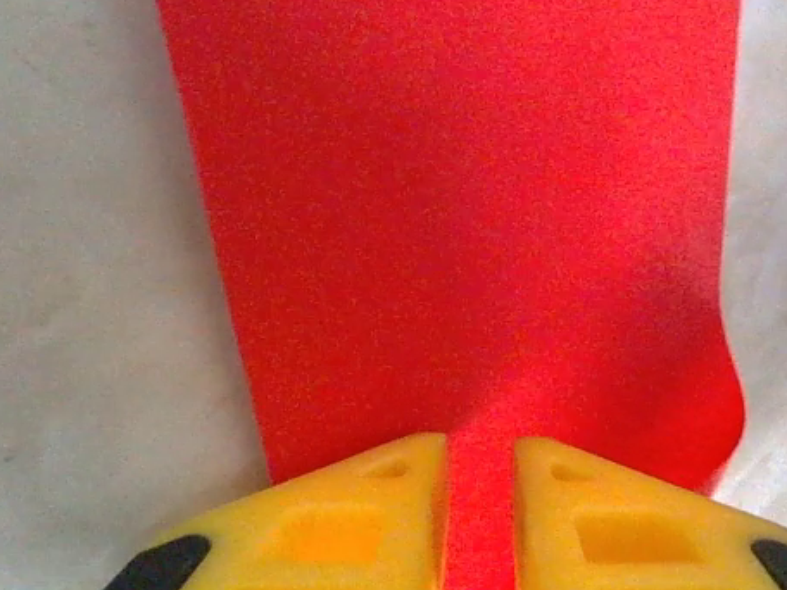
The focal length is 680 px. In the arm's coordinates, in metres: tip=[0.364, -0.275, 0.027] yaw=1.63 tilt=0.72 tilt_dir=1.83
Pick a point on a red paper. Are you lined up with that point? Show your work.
Red paper: at (449, 16)
Spot straight below the gripper: (437, 435)
Error right in the picture ≈ 0.003 m
Error up in the picture ≈ 0.060 m
Picture right, in the arm's axes = (cos(yaw), sin(yaw)) = (cos(1.63), sin(1.63)) = (-0.059, 0.998)
Picture up, in the arm's axes = (-sin(yaw), cos(yaw)) = (-0.998, -0.059)
Move = error right × picture right + error up × picture up = 0.003 × (-0.059, 0.998) + 0.060 × (-0.998, -0.059) = (-0.060, -0.001) m
Target = tip + move = (0.364, -0.275) + (-0.060, -0.001) = (0.304, -0.276) m
Distance to move = √((-0.060)² + (-0.001)²) = 0.060 m
Lined up (within 0.02 m)? 0.060 ≥ 0.02, so no
